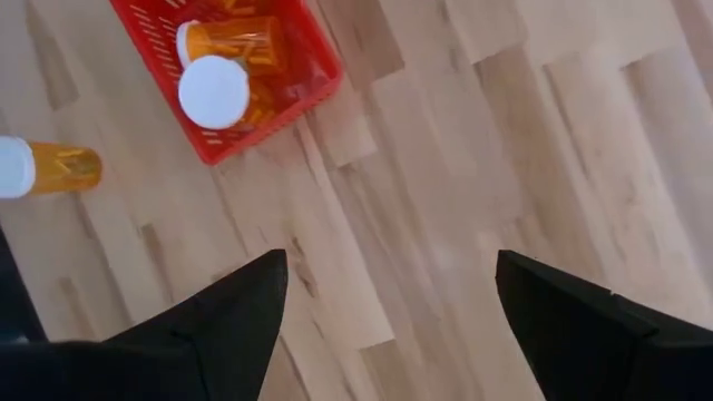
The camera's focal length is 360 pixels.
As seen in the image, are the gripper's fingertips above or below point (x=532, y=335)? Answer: The gripper's fingertips appear above point (x=532, y=335) in the image.
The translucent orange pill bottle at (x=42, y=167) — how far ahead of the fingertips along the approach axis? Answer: 163 millimetres more.
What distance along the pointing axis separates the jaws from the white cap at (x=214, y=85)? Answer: It's 142 millimetres.
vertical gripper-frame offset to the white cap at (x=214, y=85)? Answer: I'd say 44 millimetres up.
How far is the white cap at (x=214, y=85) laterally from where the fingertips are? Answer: Best guess: 104 millimetres to the left.
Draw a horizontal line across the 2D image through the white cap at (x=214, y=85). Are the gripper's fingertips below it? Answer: Yes.
